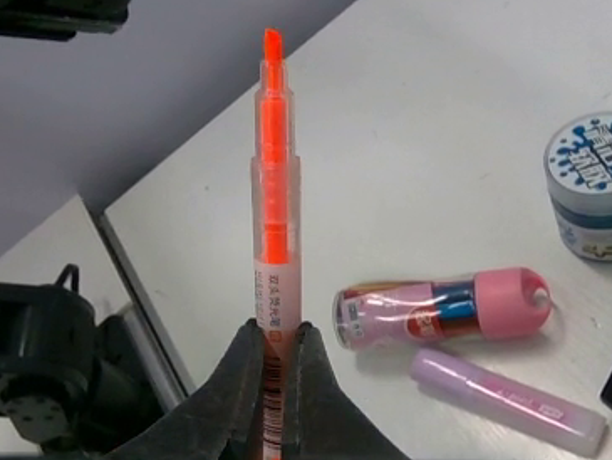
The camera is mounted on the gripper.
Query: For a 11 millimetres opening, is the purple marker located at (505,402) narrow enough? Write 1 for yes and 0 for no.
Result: 0
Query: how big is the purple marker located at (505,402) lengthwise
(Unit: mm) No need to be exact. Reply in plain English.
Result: About 115 millimetres, I think.
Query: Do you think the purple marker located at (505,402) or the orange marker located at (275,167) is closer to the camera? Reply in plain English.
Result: That's the orange marker.
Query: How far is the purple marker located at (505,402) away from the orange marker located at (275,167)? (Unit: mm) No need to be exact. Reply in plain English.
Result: Straight line: 299 millimetres.
